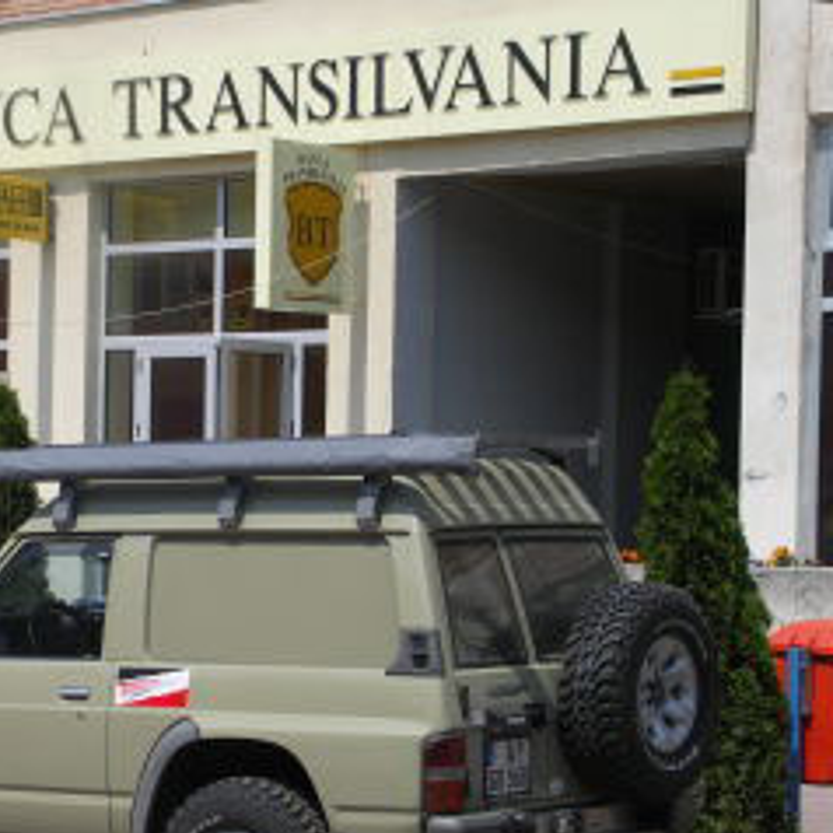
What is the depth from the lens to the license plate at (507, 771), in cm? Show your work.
Edges: (507, 737), (507, 797)
Actual size across the view ≈ 22.1 cm
Size in the image = 797 − 737 = 60 px
Focal length ≈ 3430 px
Depth = focal length × actual size / size in the image = 3430 × 22.1 / 60 = 1263.4 cm
